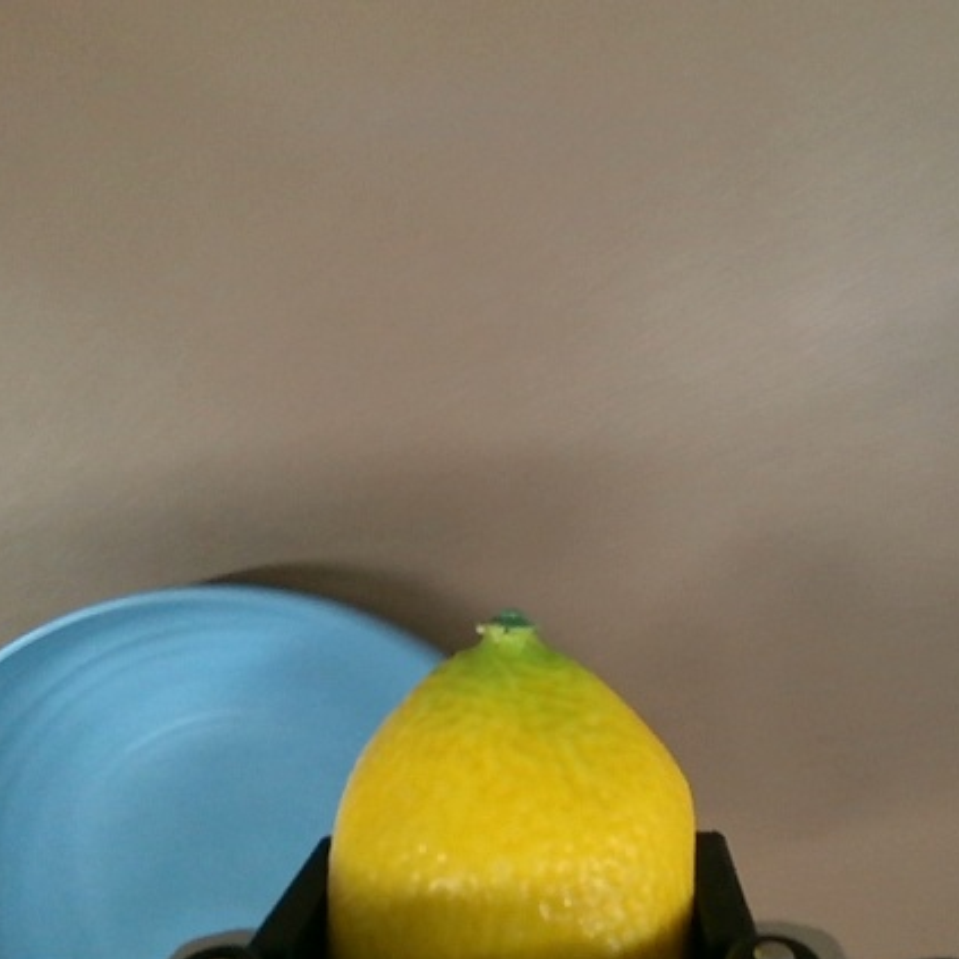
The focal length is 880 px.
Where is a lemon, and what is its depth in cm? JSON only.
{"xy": [511, 871], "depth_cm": 11.8}
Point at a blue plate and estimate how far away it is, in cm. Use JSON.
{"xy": [116, 792], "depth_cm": 25.2}
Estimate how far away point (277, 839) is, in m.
0.254
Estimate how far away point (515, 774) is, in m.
0.125
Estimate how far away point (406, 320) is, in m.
0.244
